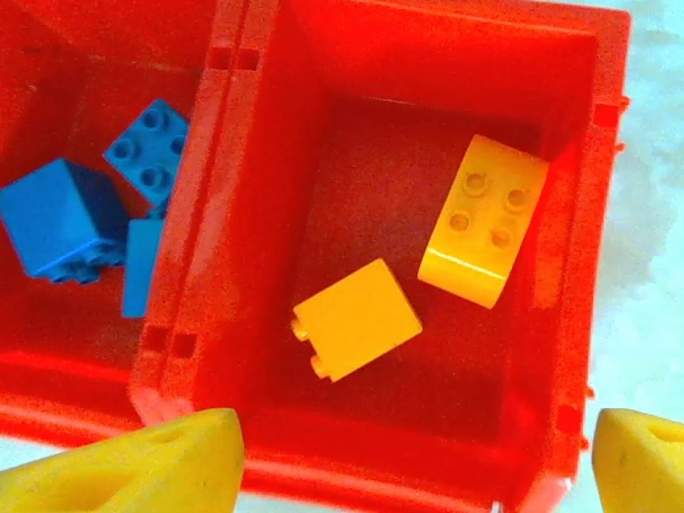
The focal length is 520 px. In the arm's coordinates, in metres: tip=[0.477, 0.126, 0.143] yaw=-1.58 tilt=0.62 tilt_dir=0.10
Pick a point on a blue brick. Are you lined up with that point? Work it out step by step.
Blue brick: at (63, 214)
Where the gripper would land, going straight down: (439, 372)
Gap right in the picture ≈ -0.148 m
Gap up in the picture ≈ 0.064 m
Picture right, in the arm's axes = (cos(yaw), sin(yaw)) = (cos(-1.58), sin(-1.58)) = (-0.009, -1.000)
Picture up, in the arm's axes = (-sin(yaw), cos(yaw)) = (1.000, -0.009)
Move = gap right × picture right + gap up × picture up = -0.148 × (-0.009, -1.000) + 0.064 × (1.000, -0.009) = (0.065, 0.147) m
Goal = tip + move = (0.477, 0.126) + (0.065, 0.147) = (0.542, 0.273) m
Length of the move = √(0.065² + 0.147²) = 0.161 m
Lined up (within 0.02 m)? 0.161 ≥ 0.02, so no
